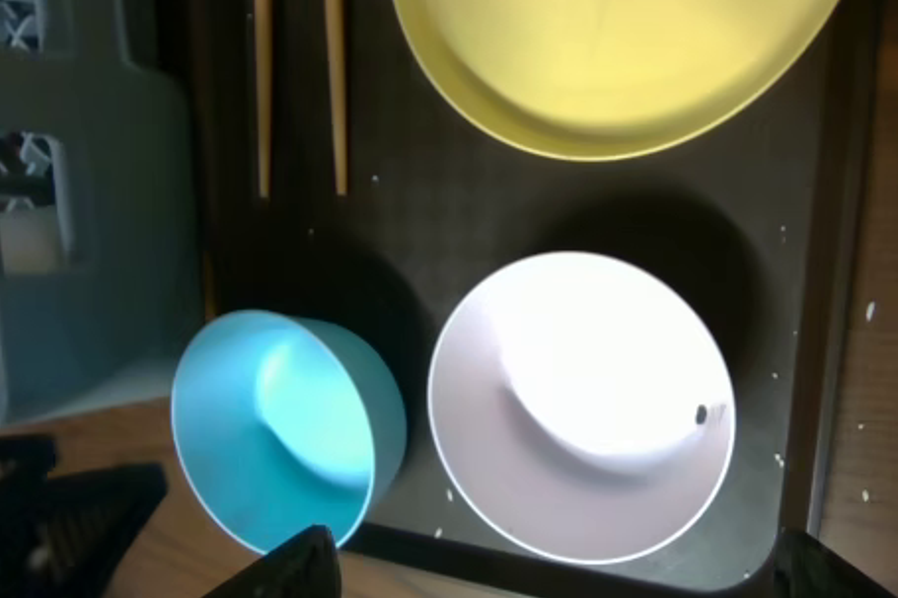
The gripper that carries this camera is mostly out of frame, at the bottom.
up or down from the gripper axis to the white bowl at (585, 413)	down
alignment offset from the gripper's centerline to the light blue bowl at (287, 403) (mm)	left 142, down 98
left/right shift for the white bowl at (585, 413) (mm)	right 16
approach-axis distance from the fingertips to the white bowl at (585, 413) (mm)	177
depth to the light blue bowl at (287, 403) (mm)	345
